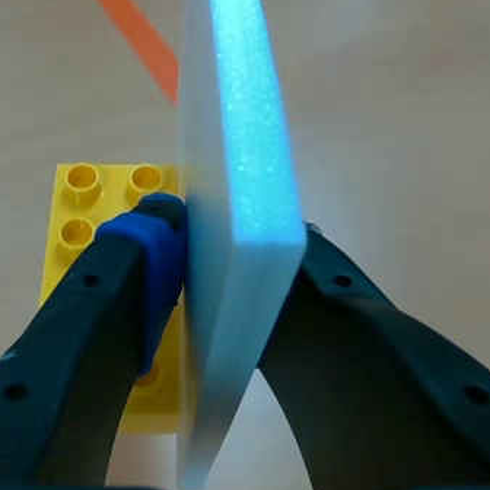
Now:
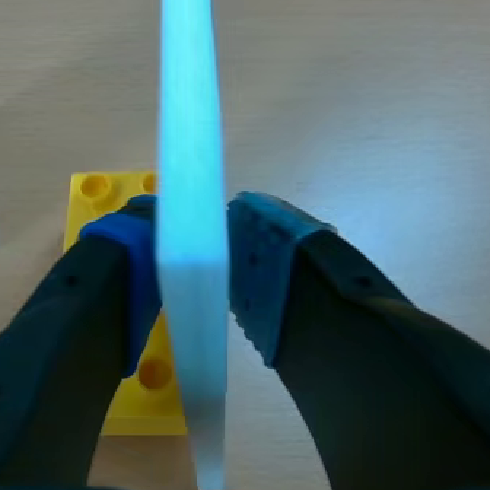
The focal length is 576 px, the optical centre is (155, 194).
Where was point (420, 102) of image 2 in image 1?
[2, 316]
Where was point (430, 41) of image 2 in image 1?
[18, 245]
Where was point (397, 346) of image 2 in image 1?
on the gripper
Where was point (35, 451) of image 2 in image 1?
on the gripper
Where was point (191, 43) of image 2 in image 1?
moved
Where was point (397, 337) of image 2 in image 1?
on the gripper
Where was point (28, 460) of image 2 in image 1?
on the gripper
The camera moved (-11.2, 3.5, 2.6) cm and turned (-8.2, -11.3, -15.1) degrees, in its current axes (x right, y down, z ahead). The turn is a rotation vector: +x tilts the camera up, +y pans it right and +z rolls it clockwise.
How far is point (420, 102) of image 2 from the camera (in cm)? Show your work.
In image 1: (2, 316)
Lens distortion: small
Corrected for the turn = (2, 316) rotated by (8.2, 11.3, 15.1) degrees = (105, 203)
Disparity in x = 105 − 420 = -315 px
Pixels from centre = 105 − 155 = -50 px
Depth = (focal length × move right − pixels from centre × move ahead) / disparity = (576 × (-11.2) − (-50) × 2.6) / (-315) = (-6451.2 − (-130)) / (-315) = -6321.2 / (-315) = 20.1 cm
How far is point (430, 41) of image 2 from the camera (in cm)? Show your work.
In image 1: (18, 245)
Lens distortion: small
Corrected for the turn = (18, 245) rotated by (8.2, 11.3, 15.1) degrees = (135, 141)
Disparity in x = 135 − 430 = -295 px
Pixels from centre = 135 − 155 = -20 px
Depth = (focal length × move right − pixels from centre × move ahead) / disparity = (576 × (-11.2) − (-20) × 2.6) / (-295) = (-6451.2 − (-52)) / (-295) = -6399.2 / (-295) = 21.7 cm
